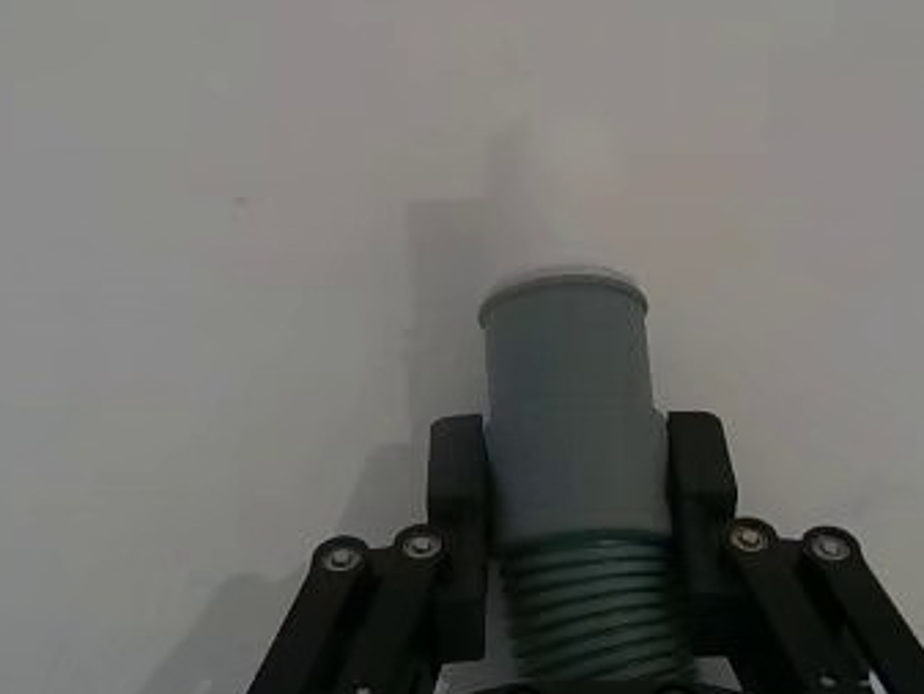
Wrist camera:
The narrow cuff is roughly 1 in across.
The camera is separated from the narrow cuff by 6 in.
